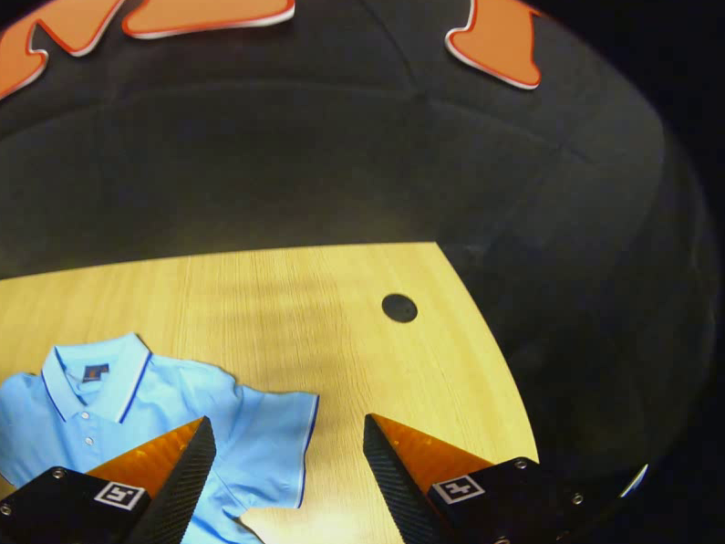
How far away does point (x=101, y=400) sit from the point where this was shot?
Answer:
19.3 cm
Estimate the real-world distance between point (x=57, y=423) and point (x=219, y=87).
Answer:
46.3 cm
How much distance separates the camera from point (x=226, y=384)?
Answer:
27.1 cm
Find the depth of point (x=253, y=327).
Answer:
34.1 cm
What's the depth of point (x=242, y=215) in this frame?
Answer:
38.0 cm
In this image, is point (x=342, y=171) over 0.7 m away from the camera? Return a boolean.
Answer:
false
